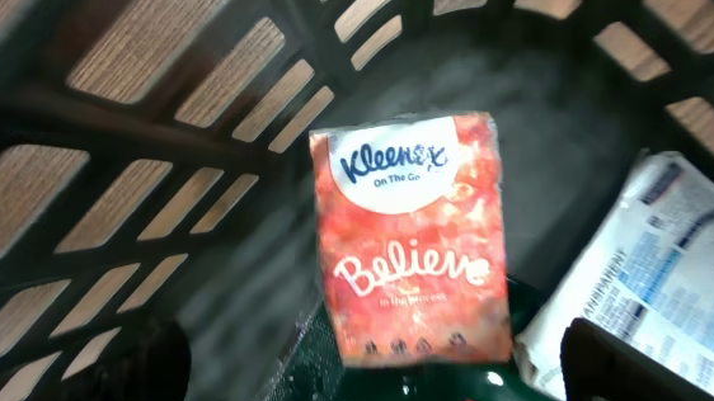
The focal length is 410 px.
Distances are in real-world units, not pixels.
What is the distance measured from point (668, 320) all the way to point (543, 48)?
0.096 metres

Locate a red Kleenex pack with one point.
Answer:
(407, 248)

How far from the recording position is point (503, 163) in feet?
0.446

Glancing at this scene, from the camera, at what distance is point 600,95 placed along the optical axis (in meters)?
0.125

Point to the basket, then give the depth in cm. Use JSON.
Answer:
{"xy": [255, 284], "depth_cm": 15.2}

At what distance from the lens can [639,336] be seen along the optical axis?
0.126m

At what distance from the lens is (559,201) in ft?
0.434

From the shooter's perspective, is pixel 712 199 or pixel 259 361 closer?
pixel 712 199

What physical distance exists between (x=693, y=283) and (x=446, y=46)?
4.36 inches

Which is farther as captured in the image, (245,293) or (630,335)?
(245,293)

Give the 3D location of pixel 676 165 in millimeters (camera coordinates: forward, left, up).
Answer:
(122, -99, 11)

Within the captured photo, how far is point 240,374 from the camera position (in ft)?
0.507

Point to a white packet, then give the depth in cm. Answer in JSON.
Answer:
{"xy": [657, 273], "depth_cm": 12.6}

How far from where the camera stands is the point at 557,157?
0.435 ft

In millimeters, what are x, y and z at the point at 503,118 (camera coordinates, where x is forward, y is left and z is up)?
(136, -49, 28)

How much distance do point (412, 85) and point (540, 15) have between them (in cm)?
4.4

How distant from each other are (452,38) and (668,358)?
4.92 inches

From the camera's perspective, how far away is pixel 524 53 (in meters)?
0.134

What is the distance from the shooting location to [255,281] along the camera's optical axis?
0.152 meters
